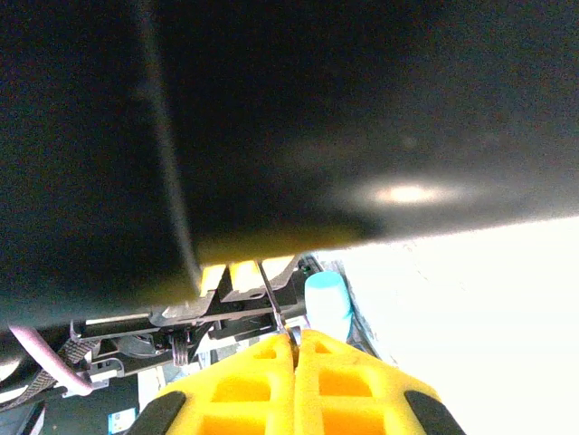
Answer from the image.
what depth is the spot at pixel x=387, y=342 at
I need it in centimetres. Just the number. 27.4
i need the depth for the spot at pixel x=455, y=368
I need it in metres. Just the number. 0.179
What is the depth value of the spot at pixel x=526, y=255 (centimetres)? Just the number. 11.6
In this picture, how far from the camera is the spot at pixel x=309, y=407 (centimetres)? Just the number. 5.8
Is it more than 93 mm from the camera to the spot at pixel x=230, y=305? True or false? True
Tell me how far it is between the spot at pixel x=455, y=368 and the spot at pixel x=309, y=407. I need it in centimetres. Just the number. 15.2
